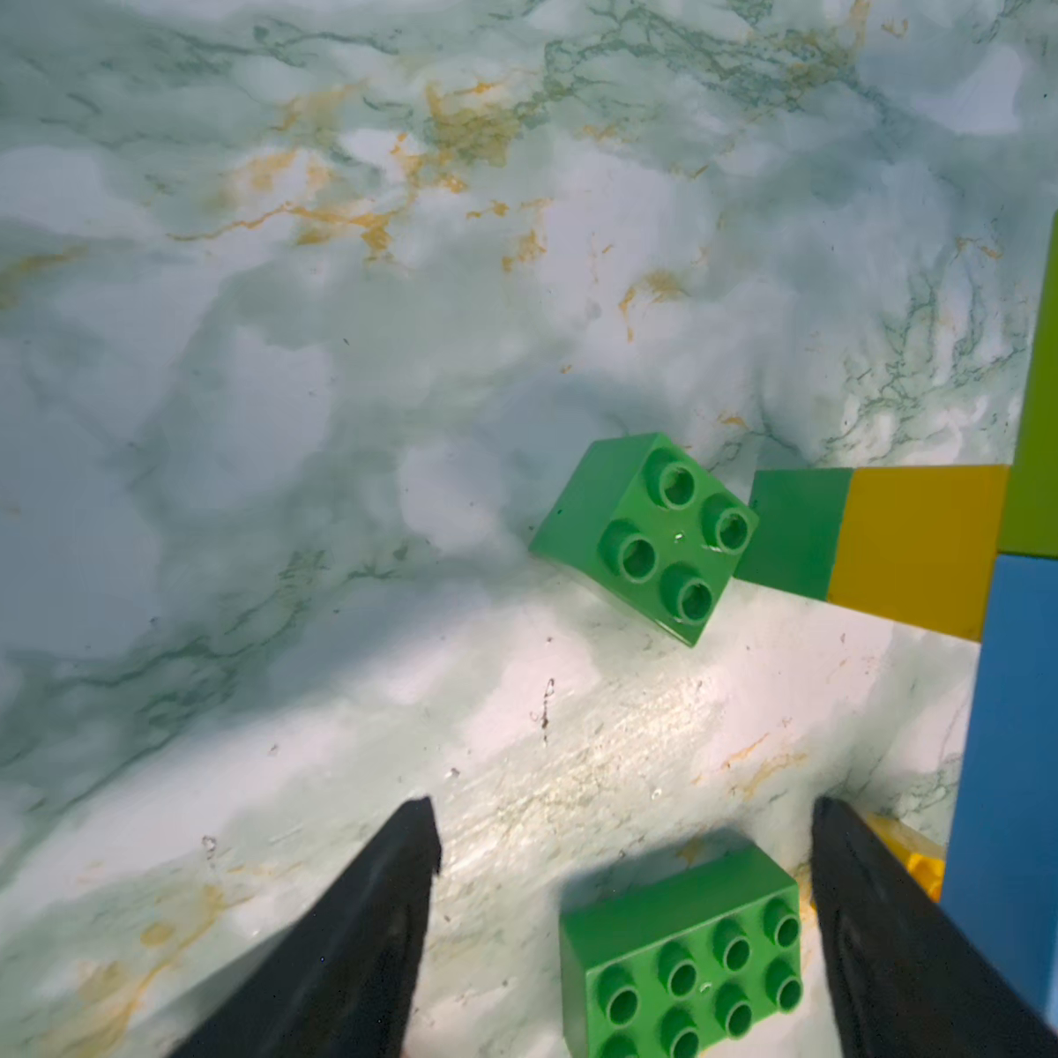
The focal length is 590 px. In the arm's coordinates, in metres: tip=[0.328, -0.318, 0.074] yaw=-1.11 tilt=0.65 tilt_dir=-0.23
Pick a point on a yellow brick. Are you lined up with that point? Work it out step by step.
Yellow brick: at (922, 516)
Where the gripper would land, going straight down: (508, 715)
Error right in the picture ≈ 0.067 m
Error up in the picture ≈ 0.046 m
Picture right, in the arm's axes = (cos(yaw), sin(yaw)) = (cos(-1.11), sin(-1.11)) = (0.445, -0.896)
Picture up, in the arm's axes = (-sin(yaw), cos(yaw)) = (0.896, 0.445)
Move = error right × picture right + error up × picture up = 0.067 × (0.445, -0.896) + 0.046 × (0.896, 0.445) = (0.071, -0.040) m
New position = tip + move = (0.328, -0.318) + (0.071, -0.040) = (0.399, -0.358) m
Length of the move = √(0.071² + (-0.040)²) = 0.081 m
Lined up (within 0.02 m)? 0.081 ≥ 0.02, so no
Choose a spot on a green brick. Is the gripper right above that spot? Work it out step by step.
Green brick: at (681, 960)
Where the gripper would land, going straight down: (508, 715)
Error right in the picture ≈ 0.037 m
Error up in the picture ≈ -0.055 m
Picture right, in the arm's axes = (cos(yaw), sin(yaw)) = (cos(-1.11), sin(-1.11)) = (0.445, -0.896)
Picture up, in the arm's axes = (-sin(yaw), cos(yaw)) = (0.896, 0.445)
Move = error right × picture right + error up × picture up = 0.037 × (0.445, -0.896) + (-0.055) × (0.896, 0.445) = (-0.033, -0.058) m
New position = tip + move = (0.328, -0.318) + (-0.033, -0.058) = (0.295, -0.376) m
Length of the move = √((-0.033)² + (-0.058)²) = 0.067 m
Lined up (within 0.02 m)? 0.067 ≥ 0.02, so no
